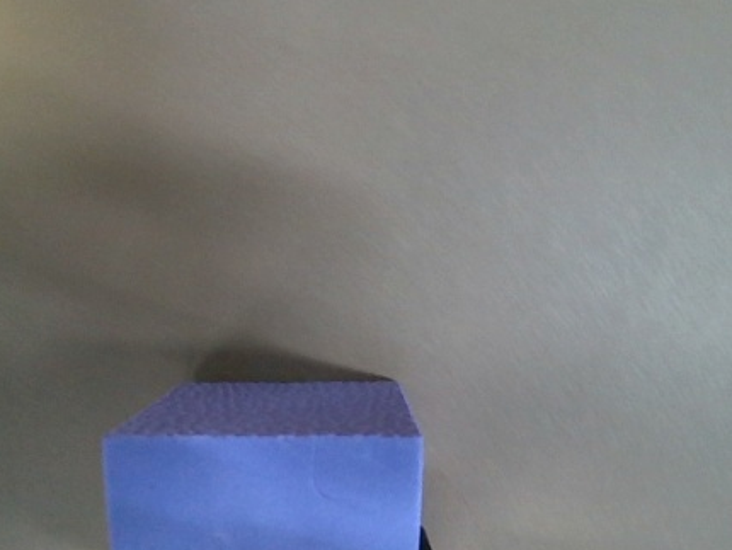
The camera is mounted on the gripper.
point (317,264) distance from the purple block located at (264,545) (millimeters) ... 78
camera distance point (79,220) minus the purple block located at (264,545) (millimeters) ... 56
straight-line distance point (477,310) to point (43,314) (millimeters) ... 119
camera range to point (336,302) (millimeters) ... 177
